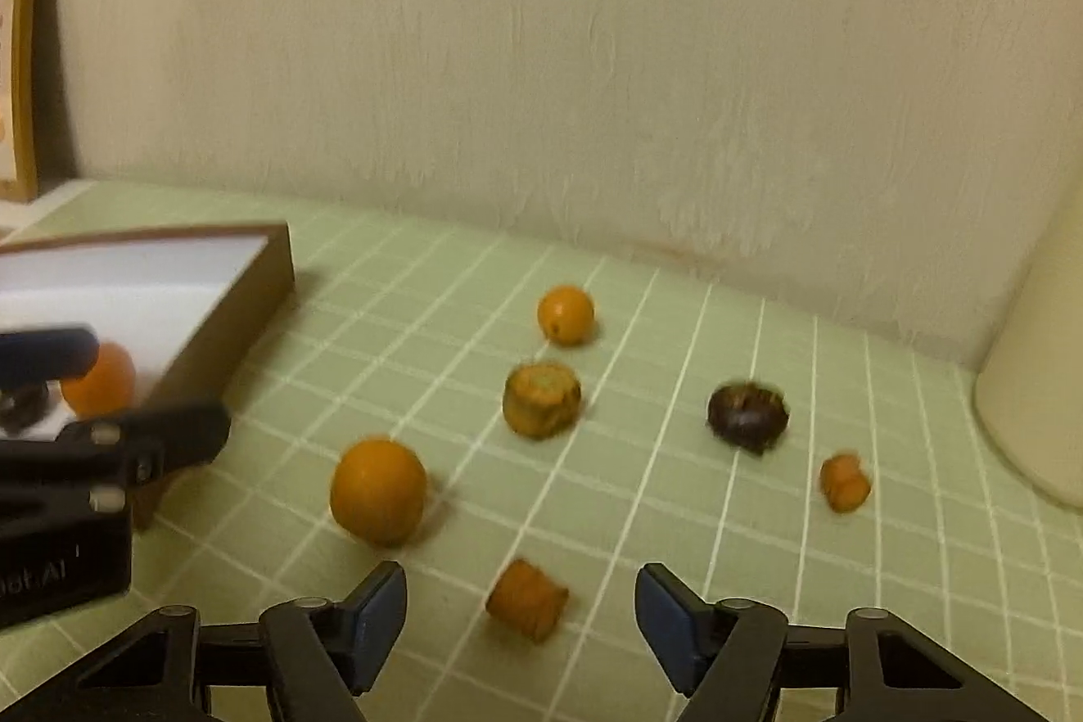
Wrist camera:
Suppose the small orange fruit at (564, 314) and the small brown-orange fruit at (846, 485) swapped positions. From the camera's view, which side of the small brown-orange fruit at (846, 485) would the small orange fruit at (564, 314) sit on, left or right?
Right.
If something is placed just right of the dark round fruit at (746, 414) in the picture, is it on the side of the dark round fruit at (746, 414) that faces the small orange fruit at (564, 314)?
No.
If you push the dark round fruit at (746, 414) toward the centre of the photo, on which side of it are you, right or left?
Right.
Which half of a non-mirrored copy of this photo contains the small brown-orange fruit at (846, 485), left or right?
Right.
